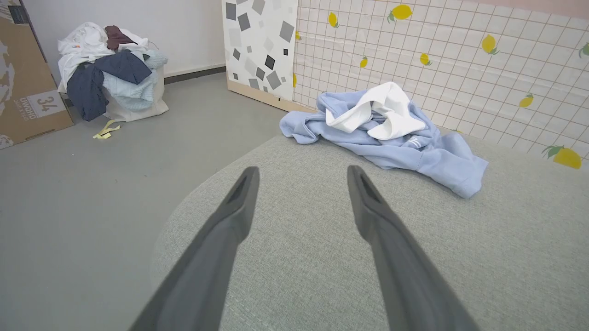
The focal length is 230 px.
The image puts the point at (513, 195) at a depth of 29.3 cm.
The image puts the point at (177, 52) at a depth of 153.6 cm.
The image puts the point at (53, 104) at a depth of 100.2 cm.
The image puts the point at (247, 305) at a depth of 18.9 cm.
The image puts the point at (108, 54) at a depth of 95.0 cm.
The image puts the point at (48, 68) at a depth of 93.0 cm.
